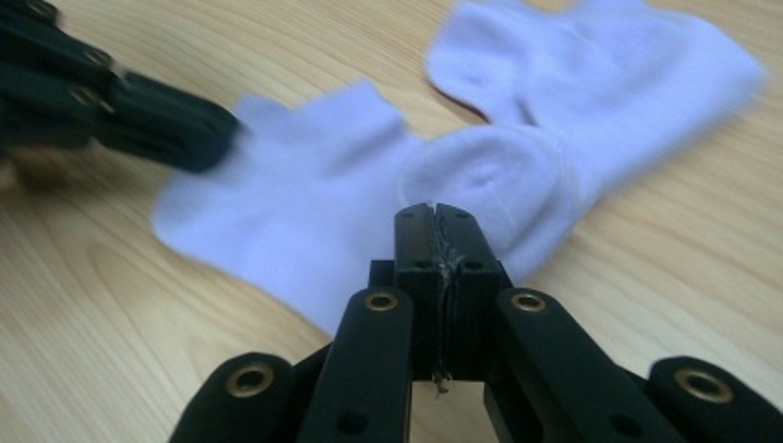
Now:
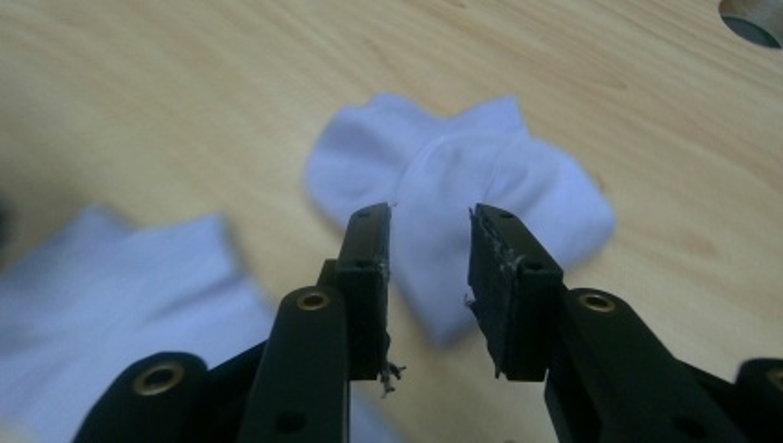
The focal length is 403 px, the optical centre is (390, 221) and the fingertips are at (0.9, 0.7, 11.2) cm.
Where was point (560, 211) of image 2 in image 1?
[702, 68]
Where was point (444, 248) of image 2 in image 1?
[586, 109]
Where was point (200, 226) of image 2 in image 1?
[352, 93]
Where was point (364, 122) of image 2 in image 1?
[485, 16]
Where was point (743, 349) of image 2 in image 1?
out of view
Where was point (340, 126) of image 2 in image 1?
[464, 20]
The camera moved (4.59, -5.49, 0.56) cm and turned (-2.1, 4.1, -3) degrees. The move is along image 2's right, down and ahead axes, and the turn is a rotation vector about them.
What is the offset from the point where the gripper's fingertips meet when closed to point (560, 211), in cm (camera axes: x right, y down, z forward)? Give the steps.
Match in image 1: (702, 68)
Lens distortion: small
Corrected for the turn = (702, 68) rotated by (2.1, -4.1, 3) degrees = (669, 75)
Disparity in y = 75 − 211 = -136 px
Pixels from centre = 75 − 221 = -146 px
Depth = (focal length × move down − pixels from centre × move ahead) ÷ disparity = (403 × (-5.49) − (-146) × 0.56) ÷ (-136) = (-2212.47 − (-81.76)) ÷ (-136) = -2130.71 ÷ (-136) = 15.7 cm
Right of the camera = (x − centre x) × depth ÷ focal length = (560 − 390) × 15.7 ÷ 403 = 6.6 cm
Down from the camera = (y − centre y) × depth ÷ focal length = (211 − 221) × 15.7 ÷ 403 = -0.4 cm
From the fingertips = (right, down, depth) − fingertips = (6.6, -0.4, 15.7) − (0.9, 0.7, 11.2) = (5.7, -1.1, 4.5) cm
Would the fingertips close on that exact spot? no
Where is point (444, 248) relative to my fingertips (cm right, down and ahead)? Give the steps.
Match in image 1: (586, 109)
Lens distortion: small
Corrected for the turn = (586, 109) rotated by (2.1, -4.1, 3) degrees = (559, 106)
Disparity in y = 106 − 248 = -142 px
Pixels from centre = 106 − 221 = -115 px
Depth = (focal length × move down − pixels from centre × move ahead) ÷ disparity = (403 × (-5.49) − (-115) × 0.56) ÷ (-142) = (-2212.47 − (-64.4)) ÷ (-142) = -2148.07 ÷ (-142) = 15.1 cm
Right of the camera = (x − centre x) × depth ÷ focal length = (444 − 390) × 15.1 ÷ 403 = 2.0 cm
Down from the camera = (y − centre y) × depth ÷ focal length = (248 − 221) × 15.1 ÷ 403 = 1.0 cm
From the fingertips = (right, down, depth) − fingertips = (2.0, 1.0, 15.1) − (0.9, 0.7, 11.2) = (1.1, 0.3, 3.9) cm
Would the fingertips close on that exact spot? no
